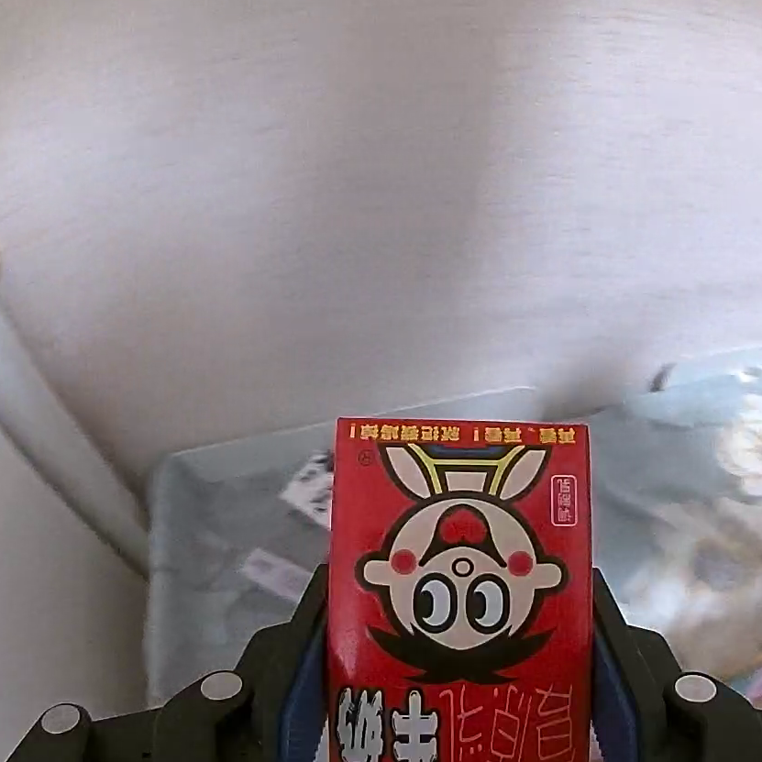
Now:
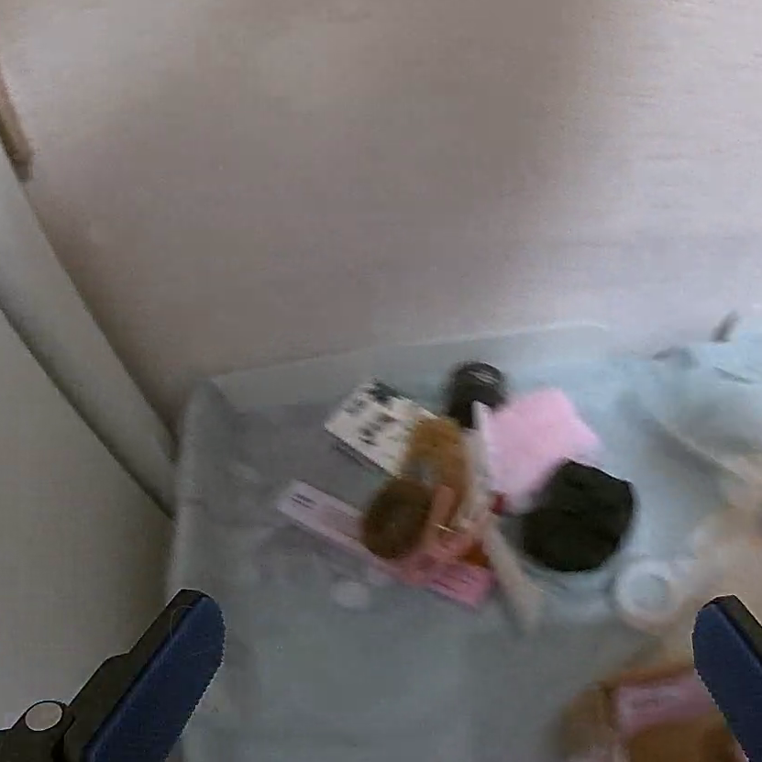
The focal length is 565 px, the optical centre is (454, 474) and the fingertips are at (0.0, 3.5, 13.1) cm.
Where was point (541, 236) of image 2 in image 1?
[465, 311]
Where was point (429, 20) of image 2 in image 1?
[340, 130]
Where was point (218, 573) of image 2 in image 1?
[191, 634]
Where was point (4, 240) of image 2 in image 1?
out of view
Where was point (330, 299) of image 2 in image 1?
[276, 383]
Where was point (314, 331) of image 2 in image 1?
[267, 408]
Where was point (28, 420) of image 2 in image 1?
[12, 502]
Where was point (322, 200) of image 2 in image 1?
[260, 297]
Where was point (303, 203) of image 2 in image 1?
[243, 299]
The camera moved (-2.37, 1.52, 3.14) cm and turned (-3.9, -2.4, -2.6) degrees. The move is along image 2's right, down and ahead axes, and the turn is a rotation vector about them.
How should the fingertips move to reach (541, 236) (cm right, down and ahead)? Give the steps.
In image 1: (465, 311)
Lens distortion: too large to triangulate
Estimated depth ~ 31.2 cm
Right of the camera ~ 5.1 cm
Down from the camera ~ -14.2 cm
Offset = (right, down, depth) - fingertips = (5.1, -14.2, 31.2) - (0.0, 3.5, 13.1) = (5.1, -17.7, 18.1) cm
Between the fingers? no
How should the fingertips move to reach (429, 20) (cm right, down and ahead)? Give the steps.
In image 1: (340, 130)
Lens distortion: too large to triangulate
Estimated depth ~ 19.0 cm
Right of the camera ~ -1.1 cm
Down from the camera ~ -20.1 cm
Offset = (right, down, depth) - fingertips = (-1.1, -20.1, 19.0) - (0.0, 3.5, 13.1) = (-1.1, -23.6, 5.9) cm
Between the fingers? no
